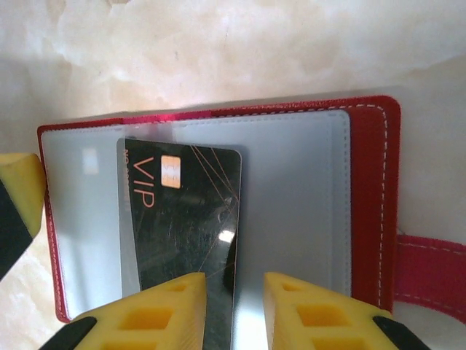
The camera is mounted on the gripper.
**Question:** If I push the card holder located at x=364, y=197 from its left side, will it move toward the centre or away from the centre of the photo?
1) away from the centre 2) toward the centre
**Answer:** 1)

**Question:** Imagine arms parked at each side of the frame. Which arm, right or left, would need to stretch more to reach the card holder located at x=364, y=197?
1) right 2) left
**Answer:** 2)

